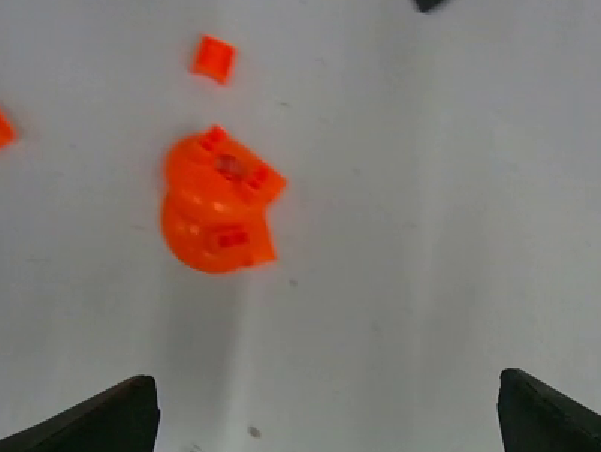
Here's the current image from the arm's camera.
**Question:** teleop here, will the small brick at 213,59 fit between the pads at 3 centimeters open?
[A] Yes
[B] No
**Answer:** [A] Yes

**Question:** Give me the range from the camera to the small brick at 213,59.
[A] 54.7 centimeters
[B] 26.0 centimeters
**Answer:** [B] 26.0 centimeters

